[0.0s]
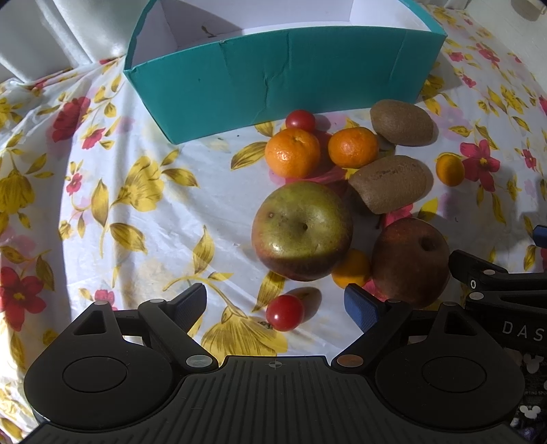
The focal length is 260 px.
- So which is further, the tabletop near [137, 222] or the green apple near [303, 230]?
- The tabletop
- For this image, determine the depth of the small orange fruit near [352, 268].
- 176 millimeters
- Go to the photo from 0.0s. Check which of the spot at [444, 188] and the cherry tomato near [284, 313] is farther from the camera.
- The spot at [444, 188]
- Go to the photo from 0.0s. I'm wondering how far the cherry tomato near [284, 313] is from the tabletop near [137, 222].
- 161 millimeters
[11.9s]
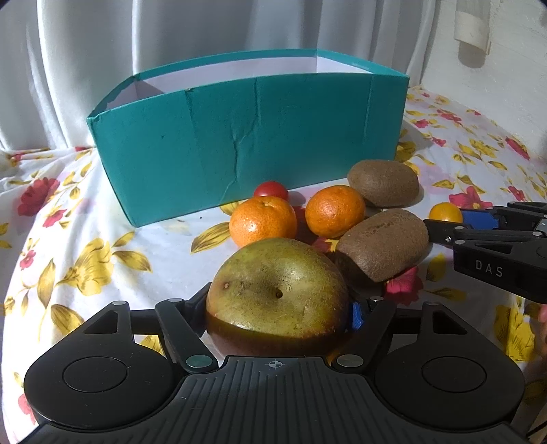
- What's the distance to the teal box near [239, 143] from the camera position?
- 188 millimeters
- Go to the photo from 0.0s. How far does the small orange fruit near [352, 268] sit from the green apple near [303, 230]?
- 51 millimeters
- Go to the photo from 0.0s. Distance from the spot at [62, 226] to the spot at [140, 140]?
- 143 millimeters
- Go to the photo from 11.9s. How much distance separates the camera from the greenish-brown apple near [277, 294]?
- 98 millimeters
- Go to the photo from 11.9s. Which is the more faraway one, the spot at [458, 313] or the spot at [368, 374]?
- The spot at [458, 313]
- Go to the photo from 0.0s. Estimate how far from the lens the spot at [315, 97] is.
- 219 millimeters
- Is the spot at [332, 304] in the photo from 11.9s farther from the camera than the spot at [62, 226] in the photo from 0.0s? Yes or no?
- No
